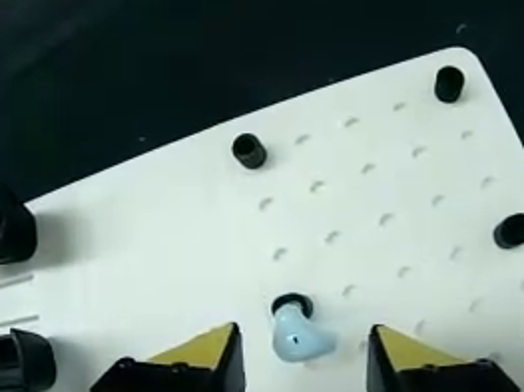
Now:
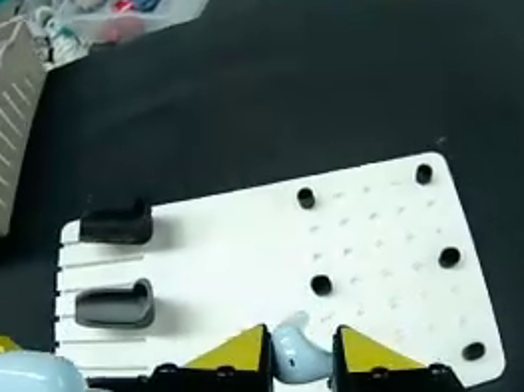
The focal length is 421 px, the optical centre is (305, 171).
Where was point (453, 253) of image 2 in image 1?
[520, 224]
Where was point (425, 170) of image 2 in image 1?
[451, 76]
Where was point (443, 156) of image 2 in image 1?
[473, 52]
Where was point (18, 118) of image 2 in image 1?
out of view
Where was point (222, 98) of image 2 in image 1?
[124, 19]
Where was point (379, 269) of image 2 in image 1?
[391, 265]
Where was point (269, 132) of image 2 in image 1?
[191, 53]
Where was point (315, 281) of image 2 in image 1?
[284, 299]
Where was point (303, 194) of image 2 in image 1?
[244, 143]
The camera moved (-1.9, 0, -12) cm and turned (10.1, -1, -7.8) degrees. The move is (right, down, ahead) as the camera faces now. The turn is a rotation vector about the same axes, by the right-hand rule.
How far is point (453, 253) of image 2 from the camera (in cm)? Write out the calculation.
In image 1: (520, 224)
Lens distortion: too large to triangulate
Estimated depth: about 24.3 cm
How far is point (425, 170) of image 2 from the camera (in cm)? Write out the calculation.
In image 1: (451, 76)
Lens distortion: too large to triangulate
Estimated depth: about 27.4 cm
